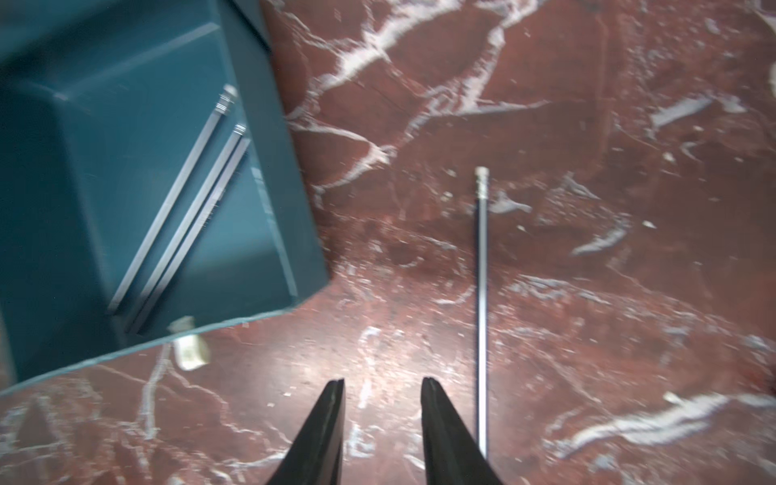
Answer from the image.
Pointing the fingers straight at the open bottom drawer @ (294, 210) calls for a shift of 5.3 centimeters to the left and 2.9 centimeters up.
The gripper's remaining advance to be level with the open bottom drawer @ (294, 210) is 9.0 centimeters.
